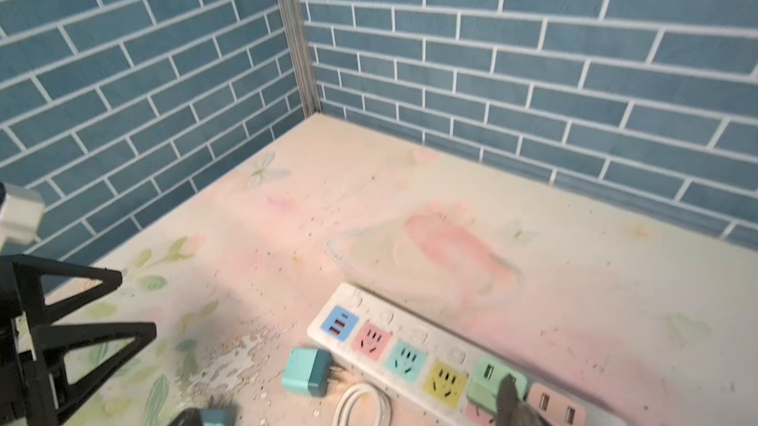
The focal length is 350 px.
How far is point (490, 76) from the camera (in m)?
0.550
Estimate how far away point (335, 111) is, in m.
0.839
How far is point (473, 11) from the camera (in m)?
0.510
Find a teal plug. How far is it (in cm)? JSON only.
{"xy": [305, 374], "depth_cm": 37.3}
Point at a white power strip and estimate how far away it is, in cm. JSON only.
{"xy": [421, 364], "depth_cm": 36.2}
